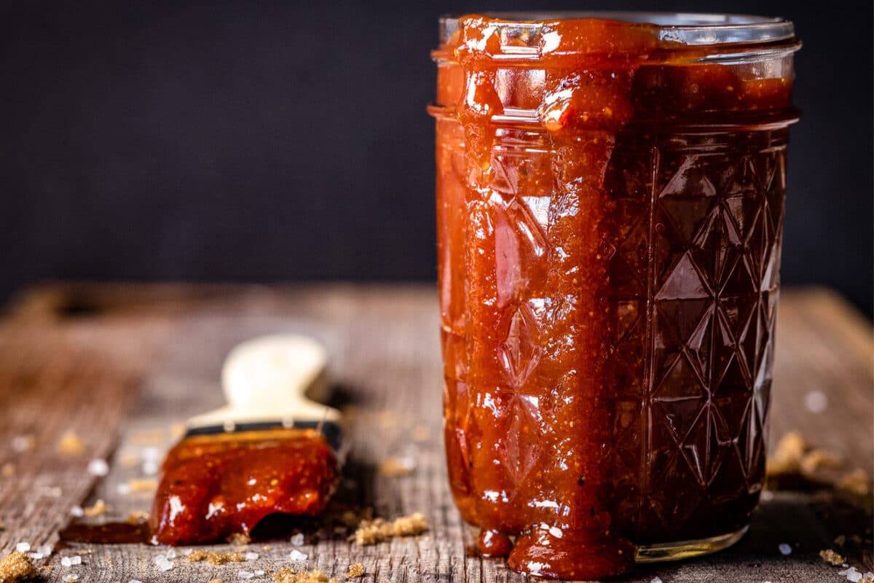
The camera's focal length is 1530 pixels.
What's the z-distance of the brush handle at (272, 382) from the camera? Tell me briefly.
14.8 inches from the camera.
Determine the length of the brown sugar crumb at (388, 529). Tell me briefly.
Probably 0.7 inches.
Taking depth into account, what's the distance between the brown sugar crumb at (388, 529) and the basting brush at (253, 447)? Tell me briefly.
Just about 1.4 inches.
